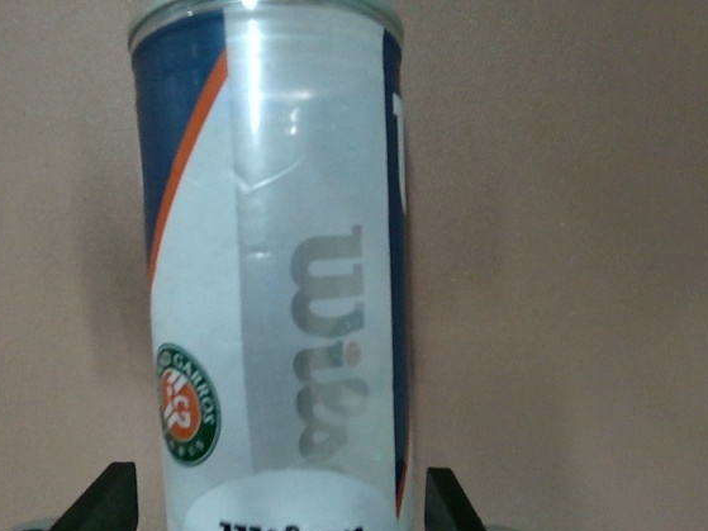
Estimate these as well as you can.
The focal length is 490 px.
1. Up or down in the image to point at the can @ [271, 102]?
up
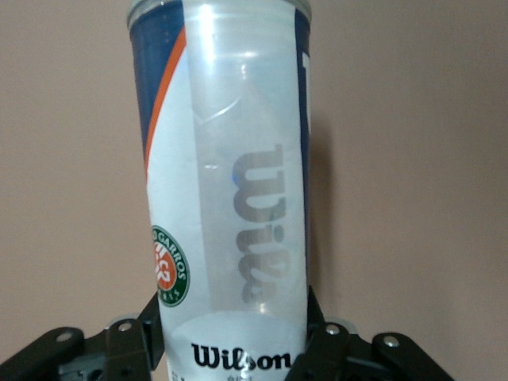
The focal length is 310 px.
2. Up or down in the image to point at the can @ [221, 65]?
up
